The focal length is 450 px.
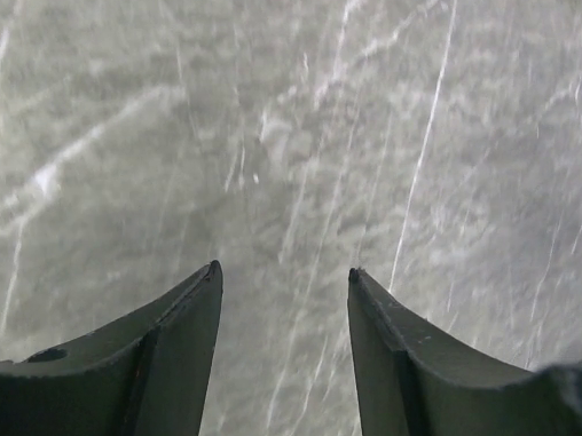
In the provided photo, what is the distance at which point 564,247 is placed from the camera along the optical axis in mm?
499

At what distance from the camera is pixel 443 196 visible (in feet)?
1.276

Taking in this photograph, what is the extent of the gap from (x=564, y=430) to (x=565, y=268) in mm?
557

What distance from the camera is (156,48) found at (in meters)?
0.258

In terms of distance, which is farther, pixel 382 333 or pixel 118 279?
pixel 118 279

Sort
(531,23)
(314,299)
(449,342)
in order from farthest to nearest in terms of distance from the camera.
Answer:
(531,23) → (314,299) → (449,342)

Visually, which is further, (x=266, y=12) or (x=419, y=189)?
(x=419, y=189)

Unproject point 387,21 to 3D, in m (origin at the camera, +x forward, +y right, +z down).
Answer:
(0.345, 0.075, -0.152)

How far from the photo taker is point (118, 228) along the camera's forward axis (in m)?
0.253

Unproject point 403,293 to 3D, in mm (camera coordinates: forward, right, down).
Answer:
(371, 94, 63)

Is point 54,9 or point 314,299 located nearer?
point 54,9

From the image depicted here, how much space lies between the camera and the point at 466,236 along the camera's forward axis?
0.409 meters

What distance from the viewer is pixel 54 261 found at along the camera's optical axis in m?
0.237

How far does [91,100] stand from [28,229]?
2.96 inches

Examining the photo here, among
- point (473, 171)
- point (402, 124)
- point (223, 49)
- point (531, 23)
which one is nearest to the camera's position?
point (223, 49)

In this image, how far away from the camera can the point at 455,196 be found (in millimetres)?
397

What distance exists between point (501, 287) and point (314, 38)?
0.304m

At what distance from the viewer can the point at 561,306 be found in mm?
505

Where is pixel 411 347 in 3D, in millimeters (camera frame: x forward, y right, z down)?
(82, 22, 24)

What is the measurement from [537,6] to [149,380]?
51.8 centimetres

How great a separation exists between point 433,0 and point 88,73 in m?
0.280

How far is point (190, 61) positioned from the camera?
269 mm

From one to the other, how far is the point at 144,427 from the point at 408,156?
32.2 cm
